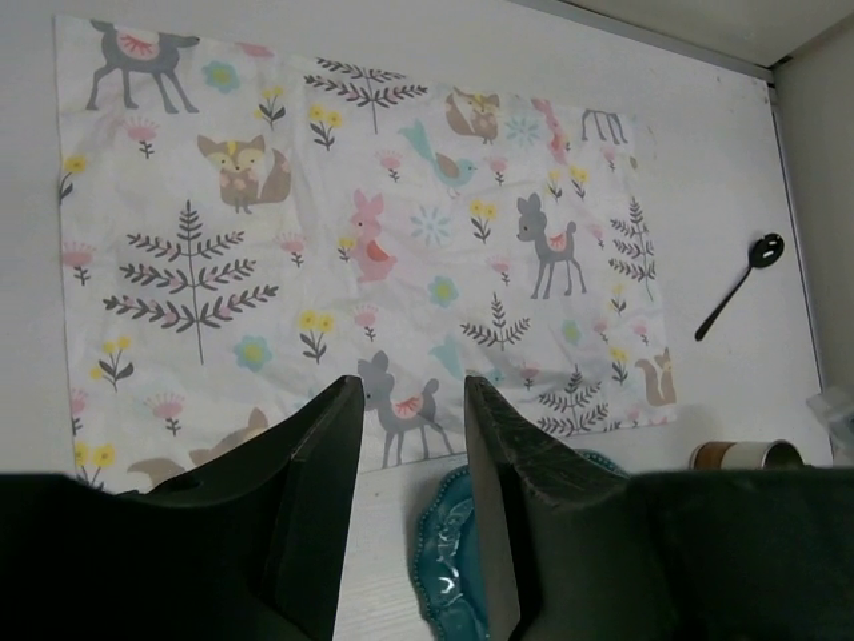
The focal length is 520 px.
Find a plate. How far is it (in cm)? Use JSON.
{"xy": [446, 560], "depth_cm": 40.8}
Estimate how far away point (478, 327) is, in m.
0.47
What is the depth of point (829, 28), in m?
0.72
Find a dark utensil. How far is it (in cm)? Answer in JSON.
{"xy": [766, 250], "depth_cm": 66.8}
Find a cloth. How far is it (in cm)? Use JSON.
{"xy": [286, 226], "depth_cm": 40.6}
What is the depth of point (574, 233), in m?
0.53
